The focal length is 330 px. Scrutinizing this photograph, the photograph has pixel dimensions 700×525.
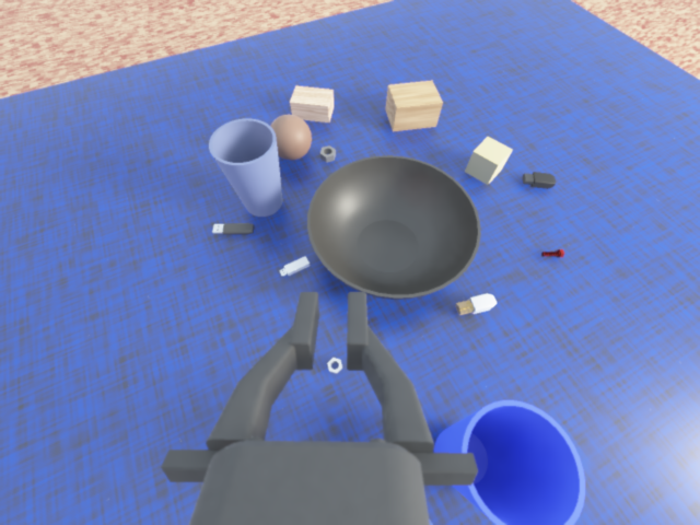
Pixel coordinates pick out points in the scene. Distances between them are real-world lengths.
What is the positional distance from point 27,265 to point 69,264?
47mm

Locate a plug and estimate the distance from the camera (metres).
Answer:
(294,267), 0.370 metres

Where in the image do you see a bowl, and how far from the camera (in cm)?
[394,226], 40.0 cm

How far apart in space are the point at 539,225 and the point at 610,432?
0.747 ft

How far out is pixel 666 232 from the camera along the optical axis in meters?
0.404

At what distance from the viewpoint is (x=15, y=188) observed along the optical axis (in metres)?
0.430

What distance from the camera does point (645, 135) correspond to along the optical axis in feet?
1.595

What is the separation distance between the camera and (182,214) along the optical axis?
412mm

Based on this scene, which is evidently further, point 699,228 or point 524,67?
point 524,67

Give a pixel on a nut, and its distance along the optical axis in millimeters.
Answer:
(330, 362), 320 millimeters

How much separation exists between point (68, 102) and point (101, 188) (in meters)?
0.208

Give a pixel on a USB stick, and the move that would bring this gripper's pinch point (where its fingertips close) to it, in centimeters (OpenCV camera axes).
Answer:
(233,229), offset (-13.1, -6.2, 22.5)

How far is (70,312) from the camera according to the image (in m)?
0.350

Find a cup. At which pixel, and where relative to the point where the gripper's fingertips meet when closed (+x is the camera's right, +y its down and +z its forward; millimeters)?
[518,465], offset (133, 127, 72)

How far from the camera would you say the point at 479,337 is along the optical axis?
340mm

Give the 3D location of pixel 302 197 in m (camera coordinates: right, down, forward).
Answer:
(-0.062, -0.085, 0.426)

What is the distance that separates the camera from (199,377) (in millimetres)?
319

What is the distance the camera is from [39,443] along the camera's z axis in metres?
0.292

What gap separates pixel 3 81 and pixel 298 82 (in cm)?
209.8

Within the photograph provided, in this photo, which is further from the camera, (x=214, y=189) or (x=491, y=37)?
(x=491, y=37)

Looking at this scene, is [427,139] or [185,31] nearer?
[427,139]

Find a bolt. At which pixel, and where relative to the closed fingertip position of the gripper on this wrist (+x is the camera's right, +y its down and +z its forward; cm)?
(557, 254), offset (24.9, -3.1, 21.1)

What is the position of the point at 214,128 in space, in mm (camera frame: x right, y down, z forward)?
(-201, -199, 487)
